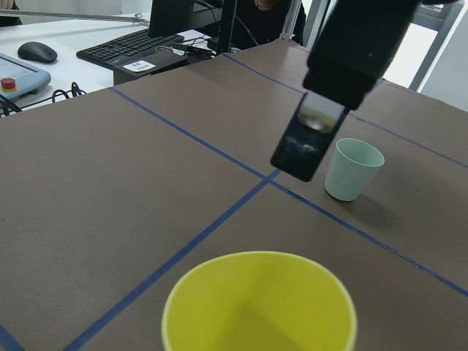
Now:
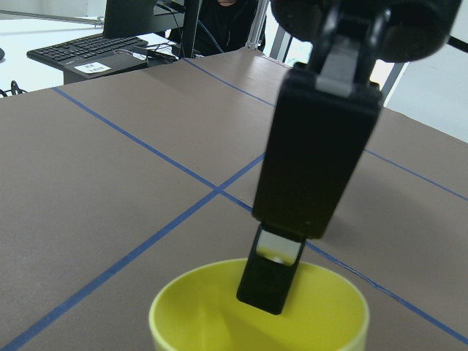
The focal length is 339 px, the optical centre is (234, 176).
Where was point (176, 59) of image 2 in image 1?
[214, 54]
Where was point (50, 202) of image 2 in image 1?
[123, 192]
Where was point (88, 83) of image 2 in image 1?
[140, 82]
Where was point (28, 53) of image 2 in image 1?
[77, 53]
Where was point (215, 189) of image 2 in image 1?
[264, 179]
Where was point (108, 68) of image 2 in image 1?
[153, 66]
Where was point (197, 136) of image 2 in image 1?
[242, 129]
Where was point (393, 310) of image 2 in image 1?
[437, 290]
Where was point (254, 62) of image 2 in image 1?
[290, 53]
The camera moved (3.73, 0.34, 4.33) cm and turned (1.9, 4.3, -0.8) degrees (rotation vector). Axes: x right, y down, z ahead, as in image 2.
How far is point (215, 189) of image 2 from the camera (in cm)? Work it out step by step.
Match in image 1: (264, 179)
Lens distortion: small
Without the rotation = (264, 179) rotated by (-1.9, -4.3, 0.8) degrees = (238, 190)
Disparity in x = 238 - 215 = 23 px
Pixels from centre = 238 - 234 = 4 px
Depth = (focal length * move right - pixels from centre * move ahead) / disparity = (339 * 3.73 - 4 * 4.33) / 23 = (1264.47 - 17.32) / 23 = 1247.15 / 23 = 54.2 cm
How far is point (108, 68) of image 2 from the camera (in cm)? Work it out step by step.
Match in image 1: (153, 66)
Lens distortion: small
Without the rotation = (153, 66) rotated by (-1.9, -4.3, 0.8) degrees = (128, 75)
Disparity in x = 128 - 108 = 20 px
Pixels from centre = 128 - 234 = -106 px
Depth = (focal length * move right - pixels from centre * move ahead) / disparity = (339 * 3.73 - (-106) * 4.33) / 20 = (1264.47 - (-458.98)) / 20 = 1723.45 / 20 = 86.2 cm
